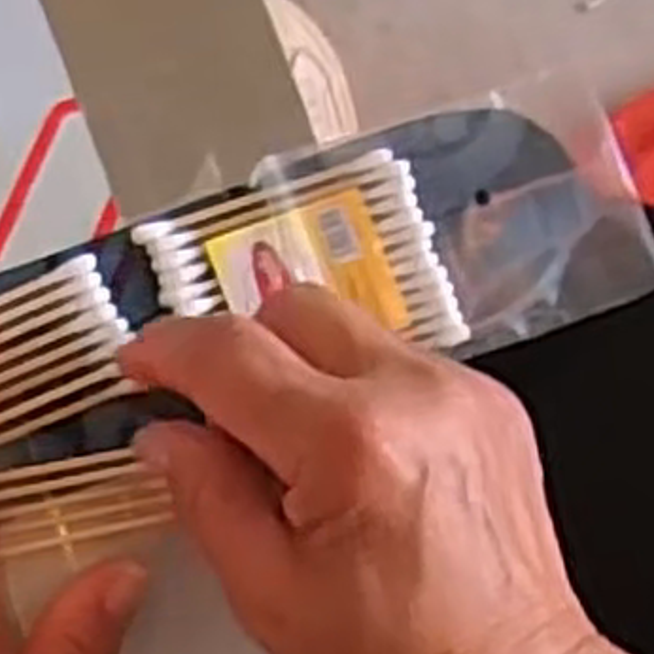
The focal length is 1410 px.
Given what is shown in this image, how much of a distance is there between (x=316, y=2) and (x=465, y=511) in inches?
23.62

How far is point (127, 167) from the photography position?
36.8cm

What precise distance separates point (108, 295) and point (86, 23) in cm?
7.2

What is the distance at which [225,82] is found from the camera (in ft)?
1.230

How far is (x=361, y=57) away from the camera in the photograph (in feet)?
2.818

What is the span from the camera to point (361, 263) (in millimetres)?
369

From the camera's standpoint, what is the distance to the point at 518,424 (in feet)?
1.061

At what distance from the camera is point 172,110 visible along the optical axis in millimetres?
372

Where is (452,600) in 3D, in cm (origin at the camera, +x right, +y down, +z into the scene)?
(2.6, 5.7, 29.2)

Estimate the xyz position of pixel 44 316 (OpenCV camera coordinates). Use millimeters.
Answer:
(-72, -3, 355)

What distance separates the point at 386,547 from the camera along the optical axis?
0.288 metres

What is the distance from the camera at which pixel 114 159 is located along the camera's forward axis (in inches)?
14.48

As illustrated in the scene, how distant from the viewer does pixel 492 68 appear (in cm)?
87.8

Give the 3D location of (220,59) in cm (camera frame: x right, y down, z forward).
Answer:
(-2.9, -7.1, 37.6)
